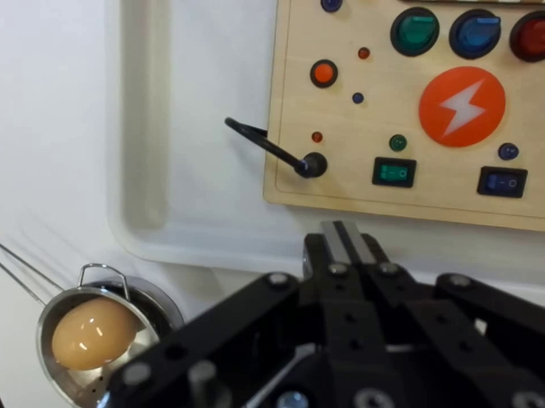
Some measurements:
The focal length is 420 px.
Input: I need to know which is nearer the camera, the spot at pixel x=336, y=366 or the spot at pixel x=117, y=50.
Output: The nearer one is the spot at pixel x=336, y=366.
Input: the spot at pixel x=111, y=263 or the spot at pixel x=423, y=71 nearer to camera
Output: It's the spot at pixel x=423, y=71.
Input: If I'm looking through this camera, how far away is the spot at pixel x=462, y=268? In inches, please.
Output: Looks like 9.9 inches.
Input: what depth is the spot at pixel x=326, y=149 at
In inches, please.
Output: 9.0 inches or so.
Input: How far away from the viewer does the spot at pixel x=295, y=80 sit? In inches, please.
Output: 8.8 inches, roughly.
